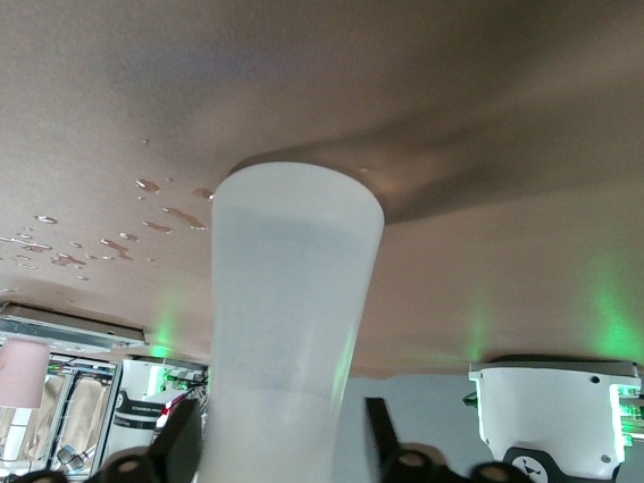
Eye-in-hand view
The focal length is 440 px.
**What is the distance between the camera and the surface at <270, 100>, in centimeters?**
That's 12.8 cm.

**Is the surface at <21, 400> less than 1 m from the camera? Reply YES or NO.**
YES.

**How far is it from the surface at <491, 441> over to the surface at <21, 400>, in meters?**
Best guess: 0.583 m.

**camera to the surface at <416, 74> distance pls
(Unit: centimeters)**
11.2 cm or so.

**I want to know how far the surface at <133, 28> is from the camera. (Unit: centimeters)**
10.7 cm from the camera.

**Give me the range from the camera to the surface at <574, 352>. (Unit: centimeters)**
It's 44.1 cm away.

